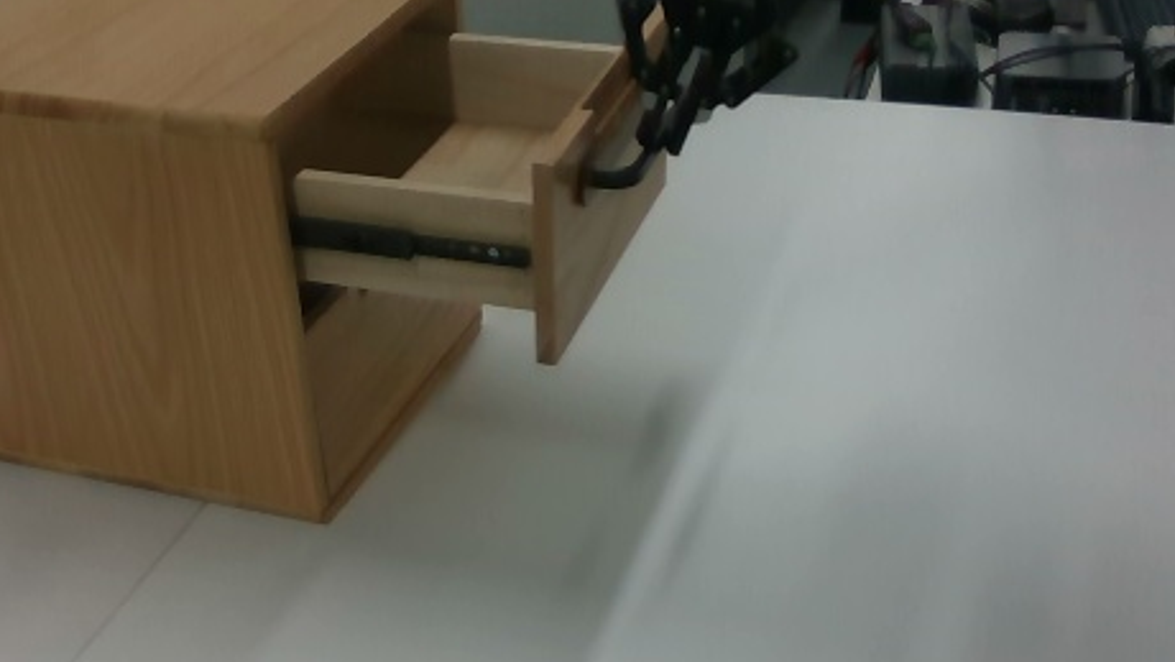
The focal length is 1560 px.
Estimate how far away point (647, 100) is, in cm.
109.2
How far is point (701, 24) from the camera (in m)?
1.046
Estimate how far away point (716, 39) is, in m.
1.062
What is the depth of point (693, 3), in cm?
104.6
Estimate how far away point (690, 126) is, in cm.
110.2
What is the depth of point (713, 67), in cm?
106.7
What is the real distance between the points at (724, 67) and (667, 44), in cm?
4.4
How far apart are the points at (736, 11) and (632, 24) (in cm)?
7.1
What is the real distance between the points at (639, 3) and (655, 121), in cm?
8.2
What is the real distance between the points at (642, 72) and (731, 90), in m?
0.065
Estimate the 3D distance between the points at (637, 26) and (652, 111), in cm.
6.4
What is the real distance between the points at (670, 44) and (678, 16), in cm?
3.3
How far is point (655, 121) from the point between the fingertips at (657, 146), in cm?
2.6
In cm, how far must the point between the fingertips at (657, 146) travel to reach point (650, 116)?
2.8
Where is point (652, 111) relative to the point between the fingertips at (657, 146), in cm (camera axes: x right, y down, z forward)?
-0.6, -2.0, -2.3
